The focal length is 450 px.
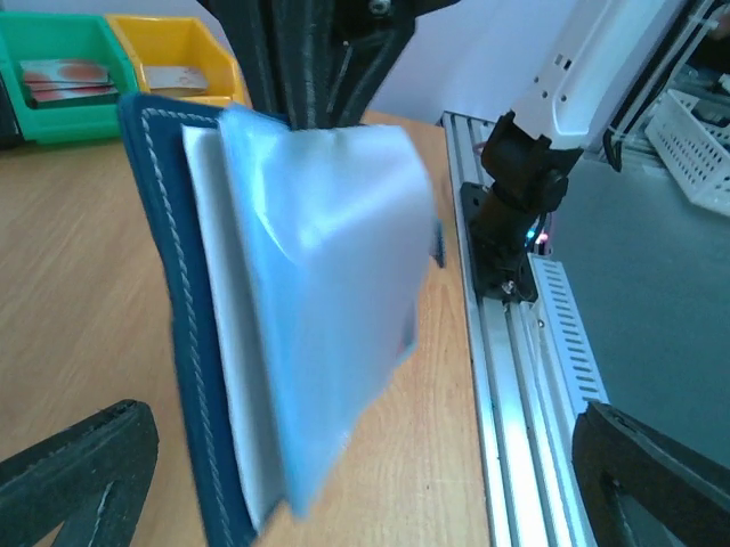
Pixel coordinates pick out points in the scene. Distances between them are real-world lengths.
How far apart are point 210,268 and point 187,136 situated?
25mm

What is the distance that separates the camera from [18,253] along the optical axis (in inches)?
15.28

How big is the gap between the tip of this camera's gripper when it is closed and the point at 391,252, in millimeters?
44

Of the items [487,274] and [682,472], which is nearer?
[682,472]

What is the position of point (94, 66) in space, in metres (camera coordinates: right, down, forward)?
(-0.336, -0.256, 0.556)

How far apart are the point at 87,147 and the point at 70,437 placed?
530 millimetres

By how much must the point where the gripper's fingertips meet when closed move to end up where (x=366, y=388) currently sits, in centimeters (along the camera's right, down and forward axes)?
(0.1, -0.2, 2.5)

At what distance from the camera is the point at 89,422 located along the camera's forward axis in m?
0.080

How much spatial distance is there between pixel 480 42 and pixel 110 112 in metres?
0.524

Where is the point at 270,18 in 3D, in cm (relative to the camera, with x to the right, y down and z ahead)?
(-2.5, -7.1, 12.5)

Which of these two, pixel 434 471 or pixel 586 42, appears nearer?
pixel 434 471

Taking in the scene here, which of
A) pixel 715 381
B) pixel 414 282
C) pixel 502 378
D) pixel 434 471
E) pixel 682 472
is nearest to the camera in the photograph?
pixel 682 472

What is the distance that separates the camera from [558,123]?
40.1 centimetres

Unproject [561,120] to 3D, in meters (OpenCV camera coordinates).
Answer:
(0.180, -0.135, 0.399)

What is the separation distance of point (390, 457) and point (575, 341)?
0.240 meters

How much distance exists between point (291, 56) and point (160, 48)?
0.605 meters

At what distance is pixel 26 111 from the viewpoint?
449mm

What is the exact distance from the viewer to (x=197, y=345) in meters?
0.085

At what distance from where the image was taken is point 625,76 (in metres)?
0.695

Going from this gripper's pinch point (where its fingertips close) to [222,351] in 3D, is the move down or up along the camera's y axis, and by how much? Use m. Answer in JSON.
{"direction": "up", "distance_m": 0.018}

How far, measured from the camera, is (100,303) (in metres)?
0.372

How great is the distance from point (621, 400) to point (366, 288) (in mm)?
406

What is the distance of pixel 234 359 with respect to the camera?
0.089 meters

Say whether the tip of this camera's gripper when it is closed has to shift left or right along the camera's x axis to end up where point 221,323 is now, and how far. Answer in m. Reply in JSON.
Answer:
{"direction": "left", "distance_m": 0.028}

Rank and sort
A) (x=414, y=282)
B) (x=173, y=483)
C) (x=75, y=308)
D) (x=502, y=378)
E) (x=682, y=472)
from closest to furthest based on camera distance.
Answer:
(x=682, y=472)
(x=414, y=282)
(x=173, y=483)
(x=75, y=308)
(x=502, y=378)

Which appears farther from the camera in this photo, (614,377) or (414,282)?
(614,377)

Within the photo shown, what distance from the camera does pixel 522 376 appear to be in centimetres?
41.3
